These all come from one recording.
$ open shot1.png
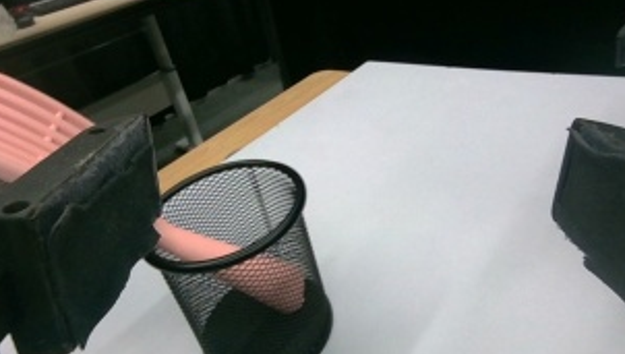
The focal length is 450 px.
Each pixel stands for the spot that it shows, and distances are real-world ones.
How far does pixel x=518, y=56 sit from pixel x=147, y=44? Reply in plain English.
Somewhere around 54.9 inches.
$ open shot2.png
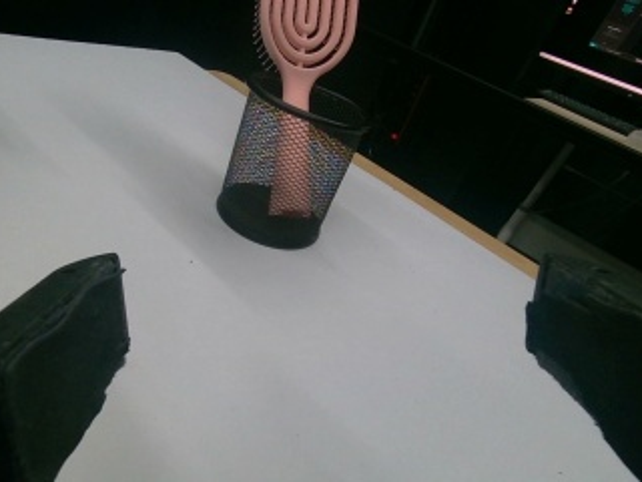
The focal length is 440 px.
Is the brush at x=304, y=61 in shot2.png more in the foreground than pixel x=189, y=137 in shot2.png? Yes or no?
Yes
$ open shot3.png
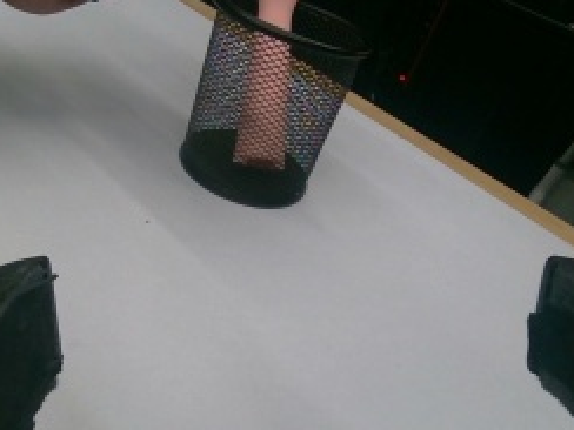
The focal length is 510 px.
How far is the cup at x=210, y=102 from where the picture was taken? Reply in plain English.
Approximately 11.1 inches.
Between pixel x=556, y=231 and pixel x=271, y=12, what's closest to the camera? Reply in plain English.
Pixel x=271, y=12 is closer.
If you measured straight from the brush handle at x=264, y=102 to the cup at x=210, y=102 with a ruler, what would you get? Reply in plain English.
roughly 1.3 inches
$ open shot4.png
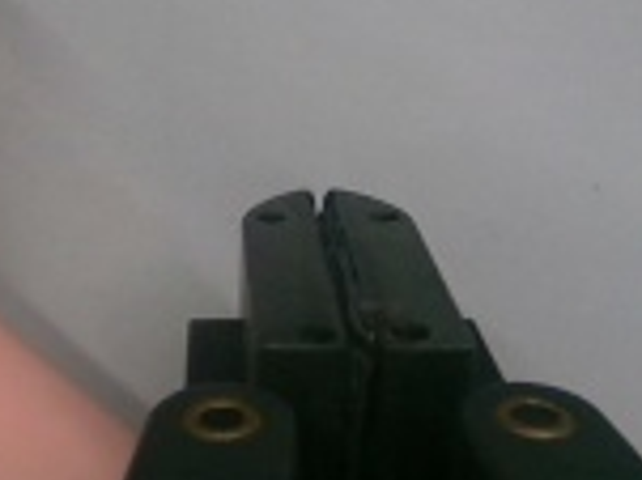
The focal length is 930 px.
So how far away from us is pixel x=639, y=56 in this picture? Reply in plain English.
Maybe 5.9 inches.
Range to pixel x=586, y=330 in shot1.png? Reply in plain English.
The camera is 9.6 inches from pixel x=586, y=330 in shot1.png.
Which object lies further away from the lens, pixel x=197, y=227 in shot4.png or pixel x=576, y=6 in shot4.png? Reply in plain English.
It's pixel x=576, y=6 in shot4.png.
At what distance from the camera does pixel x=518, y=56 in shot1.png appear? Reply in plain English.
I'd estimate 43.8 inches.
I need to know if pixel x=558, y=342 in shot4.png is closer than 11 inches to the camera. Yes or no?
Yes
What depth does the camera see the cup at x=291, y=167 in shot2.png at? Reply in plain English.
About 11.1 inches from the camera.
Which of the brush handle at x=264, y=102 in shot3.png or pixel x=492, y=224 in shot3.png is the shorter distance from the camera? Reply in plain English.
Looks like the brush handle at x=264, y=102 in shot3.png.
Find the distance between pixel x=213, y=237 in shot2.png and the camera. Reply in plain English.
It's about 11.5 inches away.
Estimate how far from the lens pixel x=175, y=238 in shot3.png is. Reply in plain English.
Somewhere near 9.9 inches.
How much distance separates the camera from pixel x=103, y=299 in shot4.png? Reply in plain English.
Its depth is about 4.6 inches.
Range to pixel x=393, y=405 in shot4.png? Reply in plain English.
Looks like 2.8 inches.
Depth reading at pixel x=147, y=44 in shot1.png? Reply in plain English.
Around 71.1 inches.
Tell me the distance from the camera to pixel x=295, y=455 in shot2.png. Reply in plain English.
Close to 7.3 inches.
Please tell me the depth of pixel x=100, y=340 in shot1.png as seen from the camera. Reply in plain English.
12.4 inches, roughly.
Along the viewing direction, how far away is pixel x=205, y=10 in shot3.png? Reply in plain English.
About 24.7 inches from the camera.
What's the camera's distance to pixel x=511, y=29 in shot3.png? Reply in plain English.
Roughly 43.8 inches.
